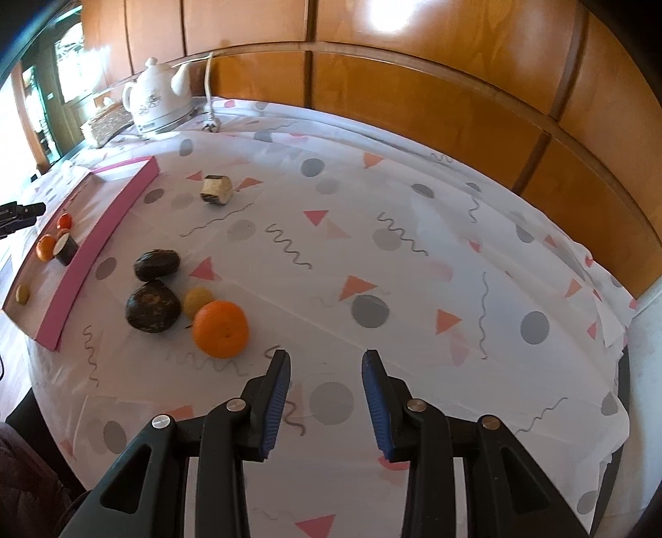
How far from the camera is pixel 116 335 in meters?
0.170

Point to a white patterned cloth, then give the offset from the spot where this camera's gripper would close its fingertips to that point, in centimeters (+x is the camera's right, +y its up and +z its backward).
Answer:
(413,215), offset (9.8, 11.7, -13.4)

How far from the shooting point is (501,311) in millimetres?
198

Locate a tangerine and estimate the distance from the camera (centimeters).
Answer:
(221, 334), 15.6 centimeters

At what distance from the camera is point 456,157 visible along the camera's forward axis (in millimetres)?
320

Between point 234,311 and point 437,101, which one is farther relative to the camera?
point 437,101

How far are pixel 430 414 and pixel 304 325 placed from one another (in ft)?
0.451

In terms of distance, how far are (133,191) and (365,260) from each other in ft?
1.033

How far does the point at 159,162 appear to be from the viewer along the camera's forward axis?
0.318 meters

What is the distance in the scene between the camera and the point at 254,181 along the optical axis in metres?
0.292

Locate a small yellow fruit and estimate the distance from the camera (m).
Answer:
(197, 298), 0.179 m

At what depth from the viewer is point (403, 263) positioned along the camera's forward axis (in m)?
0.237

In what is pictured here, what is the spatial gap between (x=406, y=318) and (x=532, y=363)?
0.454ft

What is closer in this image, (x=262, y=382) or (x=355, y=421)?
(x=262, y=382)

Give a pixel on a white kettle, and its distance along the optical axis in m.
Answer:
(159,105), 0.348 m

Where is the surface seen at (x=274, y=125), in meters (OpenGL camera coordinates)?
(-0.088, 0.284, -0.371)

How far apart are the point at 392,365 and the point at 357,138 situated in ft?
1.060

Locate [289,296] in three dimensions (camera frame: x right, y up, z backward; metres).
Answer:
(-0.029, -0.007, -0.210)

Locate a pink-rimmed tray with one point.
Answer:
(103, 231)

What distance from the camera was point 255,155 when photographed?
1.026 feet

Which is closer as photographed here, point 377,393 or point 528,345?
point 377,393

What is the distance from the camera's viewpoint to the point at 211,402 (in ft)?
0.510
